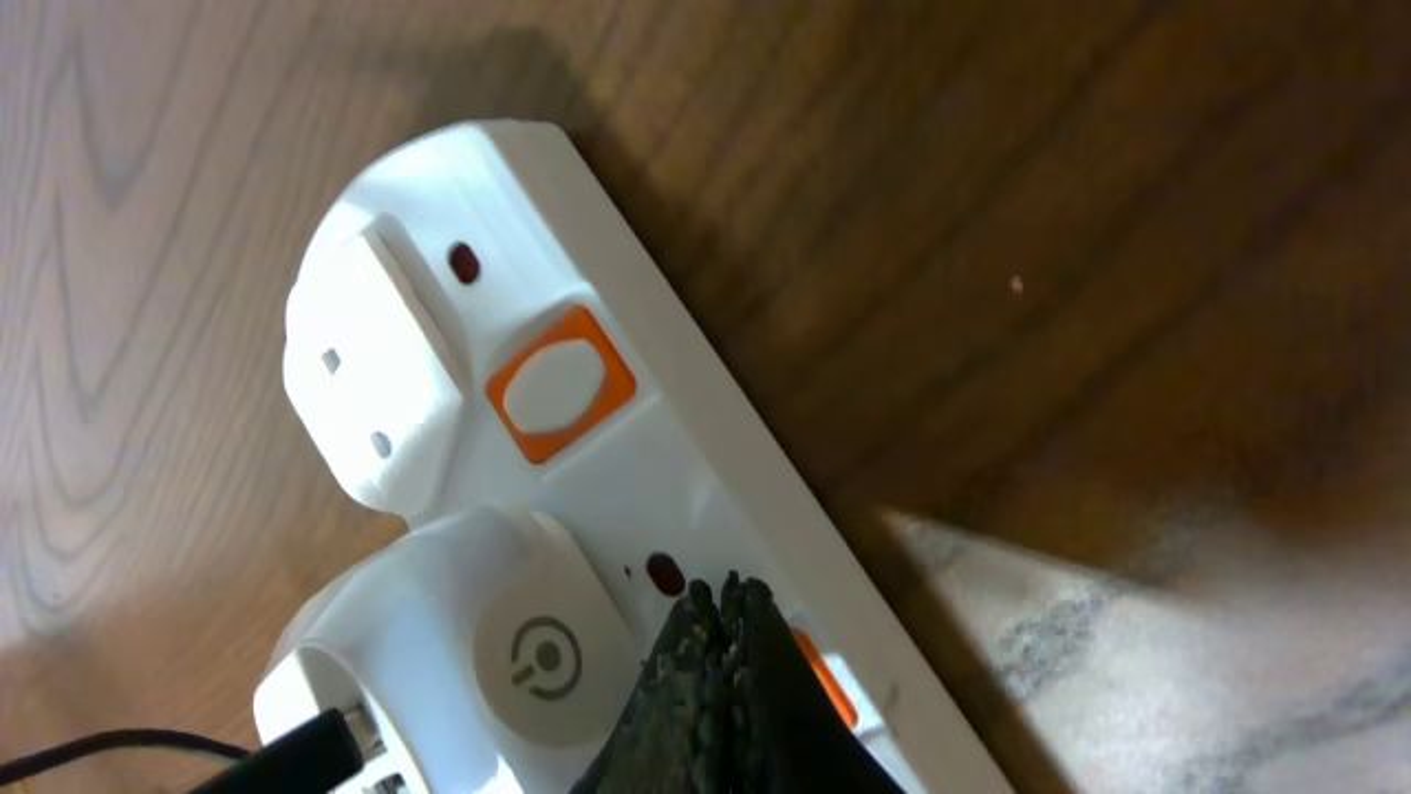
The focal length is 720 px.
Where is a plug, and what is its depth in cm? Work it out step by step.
Location: (375, 389)
Endpoints: (306, 263), (437, 493)
Size in the image = sqrt((437 - 306)**2 + (493 - 263)**2) = 265 px
Actual size ~ 4.8 cm
Depth = focal length * actual size / size in the image = 720 * 4.8 / 265 = 13.0 cm
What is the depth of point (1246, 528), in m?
0.080
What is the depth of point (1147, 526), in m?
0.086
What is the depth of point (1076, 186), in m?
0.081
